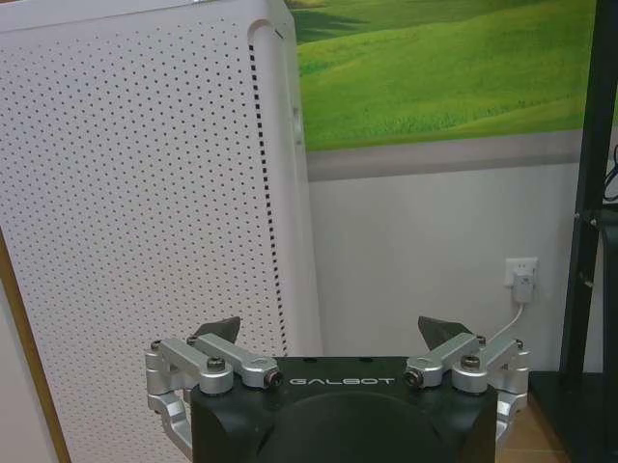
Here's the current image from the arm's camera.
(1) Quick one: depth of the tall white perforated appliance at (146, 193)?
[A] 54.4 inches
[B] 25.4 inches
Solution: [B] 25.4 inches
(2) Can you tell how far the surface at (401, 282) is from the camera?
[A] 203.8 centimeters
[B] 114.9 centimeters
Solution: [B] 114.9 centimeters
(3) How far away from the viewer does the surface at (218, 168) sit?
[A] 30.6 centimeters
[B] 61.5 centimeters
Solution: [B] 61.5 centimeters
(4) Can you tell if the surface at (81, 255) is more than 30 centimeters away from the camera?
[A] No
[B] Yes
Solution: [B] Yes
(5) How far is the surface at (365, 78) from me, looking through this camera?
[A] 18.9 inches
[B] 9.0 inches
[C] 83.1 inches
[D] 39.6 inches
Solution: [D] 39.6 inches
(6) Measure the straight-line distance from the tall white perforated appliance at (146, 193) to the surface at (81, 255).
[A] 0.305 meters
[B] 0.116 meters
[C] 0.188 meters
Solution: [C] 0.188 meters
